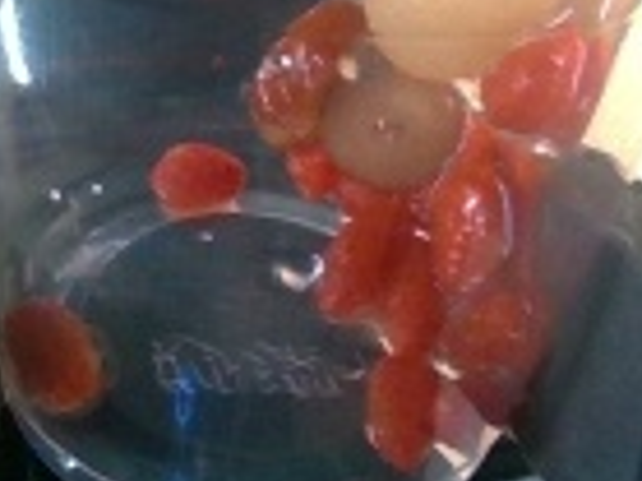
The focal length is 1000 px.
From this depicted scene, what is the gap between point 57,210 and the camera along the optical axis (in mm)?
76

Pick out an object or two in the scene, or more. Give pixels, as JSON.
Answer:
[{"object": "tipped clear cup", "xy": [214, 76]}]

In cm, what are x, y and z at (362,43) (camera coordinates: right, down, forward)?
(0.3, -1.3, 6.8)

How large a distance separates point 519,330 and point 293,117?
2.8 centimetres

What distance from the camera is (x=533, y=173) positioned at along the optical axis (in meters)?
0.08

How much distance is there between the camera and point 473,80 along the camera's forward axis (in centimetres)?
7.0

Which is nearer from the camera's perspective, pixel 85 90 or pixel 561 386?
pixel 85 90

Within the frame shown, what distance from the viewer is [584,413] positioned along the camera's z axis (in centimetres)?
9.2

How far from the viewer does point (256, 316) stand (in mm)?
80

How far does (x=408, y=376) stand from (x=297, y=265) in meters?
0.01

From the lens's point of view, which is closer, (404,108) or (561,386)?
(404,108)

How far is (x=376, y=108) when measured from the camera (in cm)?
7.0

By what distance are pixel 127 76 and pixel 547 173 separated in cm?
3.1

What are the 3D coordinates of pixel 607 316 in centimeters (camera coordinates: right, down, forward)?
(2.3, 0.6, 8.7)

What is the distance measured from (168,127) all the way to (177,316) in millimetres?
17

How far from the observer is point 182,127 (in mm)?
71

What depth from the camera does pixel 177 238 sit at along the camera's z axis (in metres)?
0.08
